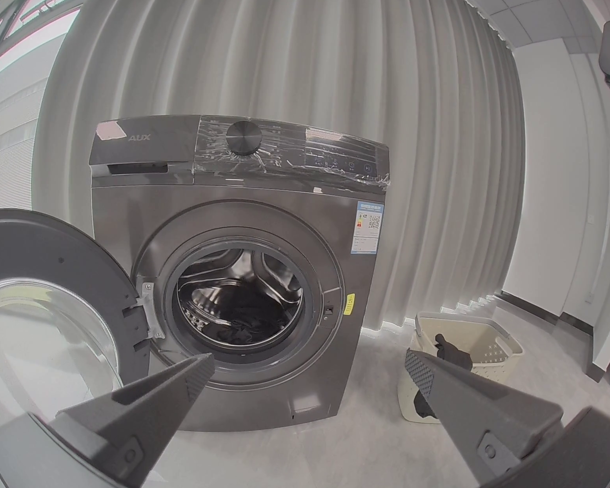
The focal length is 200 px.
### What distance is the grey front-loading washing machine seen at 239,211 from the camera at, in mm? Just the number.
348

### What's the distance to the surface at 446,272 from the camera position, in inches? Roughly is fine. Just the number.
47

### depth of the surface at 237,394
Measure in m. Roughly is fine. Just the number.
0.43

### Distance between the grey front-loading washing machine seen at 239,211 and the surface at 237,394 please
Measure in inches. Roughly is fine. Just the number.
18

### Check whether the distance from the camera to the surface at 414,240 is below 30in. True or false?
false

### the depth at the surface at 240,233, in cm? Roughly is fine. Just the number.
36

